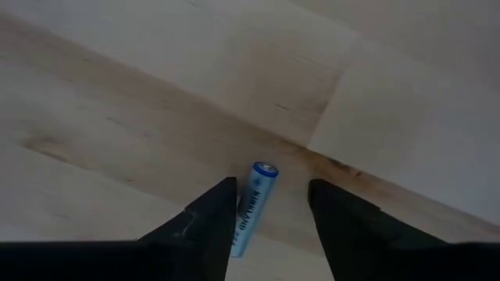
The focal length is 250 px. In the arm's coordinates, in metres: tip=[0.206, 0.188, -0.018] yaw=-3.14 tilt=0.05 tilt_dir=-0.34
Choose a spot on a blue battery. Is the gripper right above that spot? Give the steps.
Blue battery: pixel (251, 204)
Spot straight below the gripper: (276, 185)
Gap right in the picture ≈ -0.010 m
Gap up in the picture ≈ -0.004 m
Picture right, in the arm's axes = (cos(yaw), sin(yaw)) = (cos(-3.14), sin(-3.14)) = (-1.000, -0.002)
Picture up, in the arm's axes = (-sin(yaw), cos(yaw)) = (0.002, -1.000)
Move = gap right * picture right + gap up * picture up = -0.010 * (-1.000, -0.002) + (-0.004) * (0.002, -1.000) = (0.010, 0.004) m
Target = tip + move = (0.206, 0.188) + (0.010, 0.004) = (0.216, 0.192) m
Distance to move = sqrt(0.010^2 + 0.004^2) = 0.011 m
Lined up (within 0.02 m)? 0.011 < 0.02, so yes
